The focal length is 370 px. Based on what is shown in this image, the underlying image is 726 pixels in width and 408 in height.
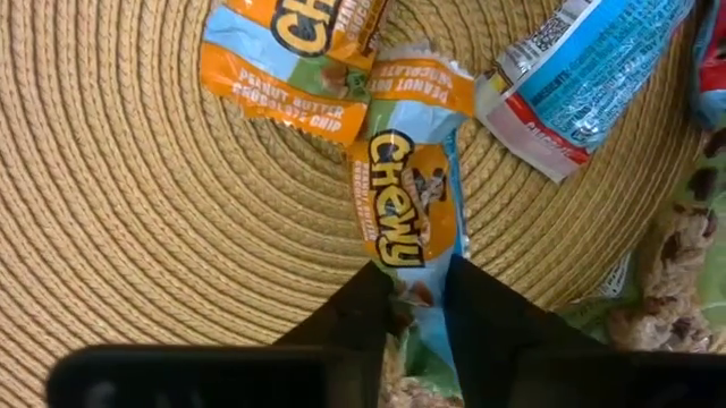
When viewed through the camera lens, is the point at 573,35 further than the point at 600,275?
No

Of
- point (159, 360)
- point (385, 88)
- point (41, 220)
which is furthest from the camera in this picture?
point (41, 220)

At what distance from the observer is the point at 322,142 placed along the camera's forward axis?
109 millimetres

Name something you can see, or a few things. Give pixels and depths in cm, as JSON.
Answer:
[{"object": "round mat", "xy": [149, 215], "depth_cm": 11.1}]

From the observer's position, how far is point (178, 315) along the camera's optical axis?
0.12 meters

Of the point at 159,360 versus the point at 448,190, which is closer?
the point at 159,360

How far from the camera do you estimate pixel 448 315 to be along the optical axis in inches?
3.47

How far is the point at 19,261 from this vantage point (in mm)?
110

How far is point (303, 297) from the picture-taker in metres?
0.12

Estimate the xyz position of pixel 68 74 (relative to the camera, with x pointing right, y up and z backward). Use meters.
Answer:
(-0.082, 0.037, -0.101)

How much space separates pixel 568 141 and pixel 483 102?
26 mm

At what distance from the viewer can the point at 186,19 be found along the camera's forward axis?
100mm

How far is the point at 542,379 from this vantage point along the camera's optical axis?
0.05m

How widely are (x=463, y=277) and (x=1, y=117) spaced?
0.433 feet

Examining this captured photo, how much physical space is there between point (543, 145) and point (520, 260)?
3.9cm

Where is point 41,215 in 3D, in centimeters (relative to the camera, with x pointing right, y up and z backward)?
(-9.6, -0.2, -10.8)

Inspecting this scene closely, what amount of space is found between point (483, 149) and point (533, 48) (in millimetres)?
31

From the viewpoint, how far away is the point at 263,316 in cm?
12.0
